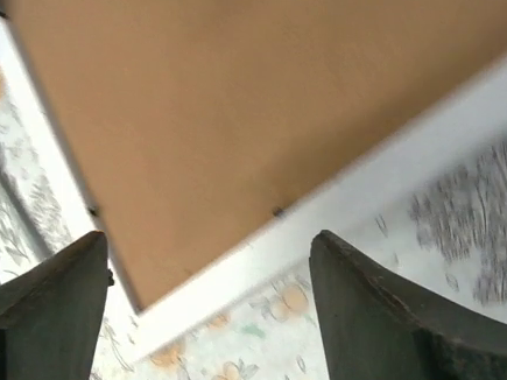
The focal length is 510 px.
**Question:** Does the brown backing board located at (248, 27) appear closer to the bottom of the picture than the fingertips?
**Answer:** no

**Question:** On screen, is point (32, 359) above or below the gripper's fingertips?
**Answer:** below

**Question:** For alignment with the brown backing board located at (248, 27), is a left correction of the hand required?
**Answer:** no

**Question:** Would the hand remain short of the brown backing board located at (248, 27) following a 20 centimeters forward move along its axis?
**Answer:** no

